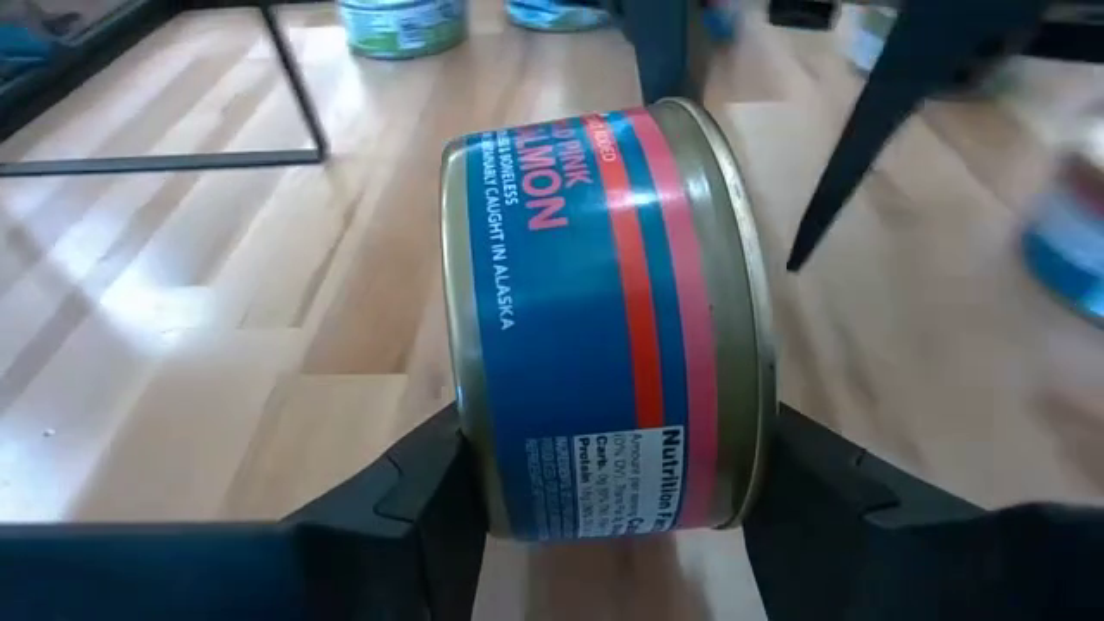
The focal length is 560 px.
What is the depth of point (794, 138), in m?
0.27
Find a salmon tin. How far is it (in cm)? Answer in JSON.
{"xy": [594, 319], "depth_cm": 7.6}
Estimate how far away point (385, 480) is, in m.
0.07
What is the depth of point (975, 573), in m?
0.04
